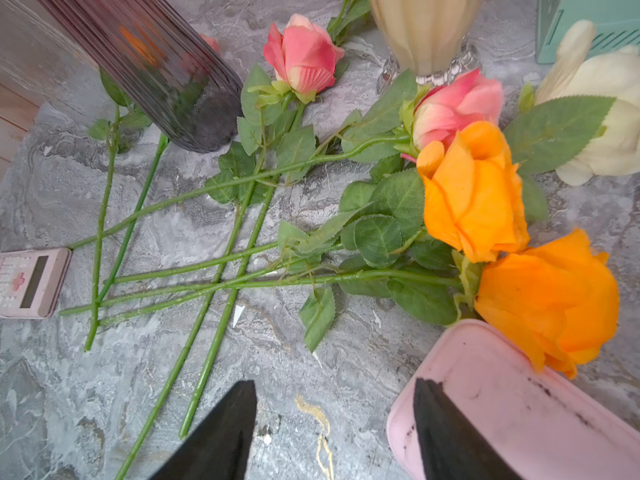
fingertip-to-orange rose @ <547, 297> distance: 11cm
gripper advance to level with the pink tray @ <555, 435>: 2cm
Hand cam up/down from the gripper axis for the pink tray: Down
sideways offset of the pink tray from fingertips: Right: 11cm
